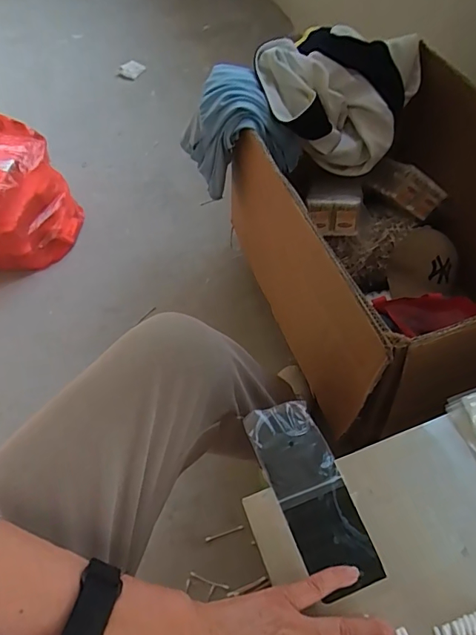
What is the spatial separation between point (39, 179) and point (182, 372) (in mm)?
891

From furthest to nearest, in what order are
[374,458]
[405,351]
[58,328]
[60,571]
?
[58,328]
[405,351]
[374,458]
[60,571]

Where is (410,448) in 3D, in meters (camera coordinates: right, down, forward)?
(0.163, 0.124, 0.437)

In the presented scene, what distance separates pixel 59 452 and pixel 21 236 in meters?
0.847

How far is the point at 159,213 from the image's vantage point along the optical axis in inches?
50.62

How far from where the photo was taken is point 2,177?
1.044 metres

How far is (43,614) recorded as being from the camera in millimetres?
272

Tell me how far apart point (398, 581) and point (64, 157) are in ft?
4.631

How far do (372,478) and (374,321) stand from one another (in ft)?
0.719

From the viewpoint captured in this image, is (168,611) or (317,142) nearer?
(168,611)

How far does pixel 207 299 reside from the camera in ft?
3.665

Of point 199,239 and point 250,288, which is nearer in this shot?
point 250,288

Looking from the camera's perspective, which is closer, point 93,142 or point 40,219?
point 40,219

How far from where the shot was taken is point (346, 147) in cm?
90.1

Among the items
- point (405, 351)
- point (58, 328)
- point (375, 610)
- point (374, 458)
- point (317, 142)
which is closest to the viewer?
point (375, 610)

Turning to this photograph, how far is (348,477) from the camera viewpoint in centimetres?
42.6

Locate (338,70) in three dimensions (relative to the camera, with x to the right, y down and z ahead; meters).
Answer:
(0.187, -0.458, 0.857)

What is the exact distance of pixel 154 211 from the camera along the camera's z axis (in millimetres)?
1290

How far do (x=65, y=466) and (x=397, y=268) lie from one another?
32.55 inches

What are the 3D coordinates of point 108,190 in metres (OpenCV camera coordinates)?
(-0.377, -0.370, 1.341)

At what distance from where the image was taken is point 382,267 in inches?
40.41

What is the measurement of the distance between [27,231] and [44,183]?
0.131 m

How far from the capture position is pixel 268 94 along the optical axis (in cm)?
83.8
